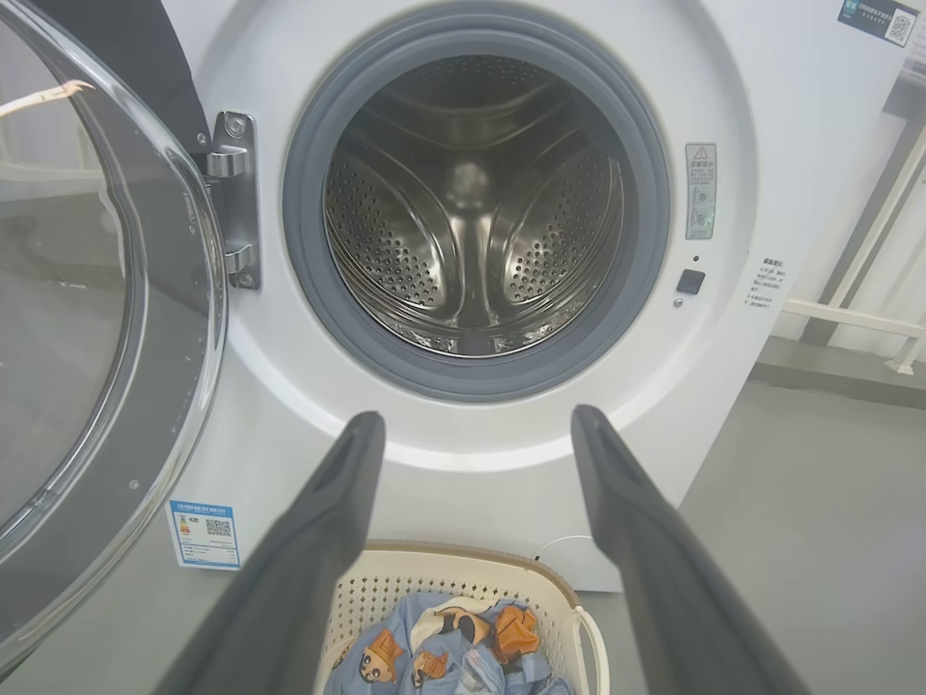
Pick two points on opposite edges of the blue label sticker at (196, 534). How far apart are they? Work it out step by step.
Physical span ≈ 7.1 cm
Endpoints: (172, 534), (235, 534)
Span in the image = 235 − 172 = 63 px
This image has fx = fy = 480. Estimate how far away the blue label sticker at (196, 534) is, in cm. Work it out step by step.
Distance from the camera = focal length × physical span ÷ span in the image = 480 × 7.1 ÷ 63 = 54.1 cm
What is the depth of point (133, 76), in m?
0.234
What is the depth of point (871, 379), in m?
1.299
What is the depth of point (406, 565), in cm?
50.2
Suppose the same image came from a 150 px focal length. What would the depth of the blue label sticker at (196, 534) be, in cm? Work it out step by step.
Distance from the camera = focal length × physical span ÷ span in the image = 150 × 7.1 ÷ 63 = 16.9 cm
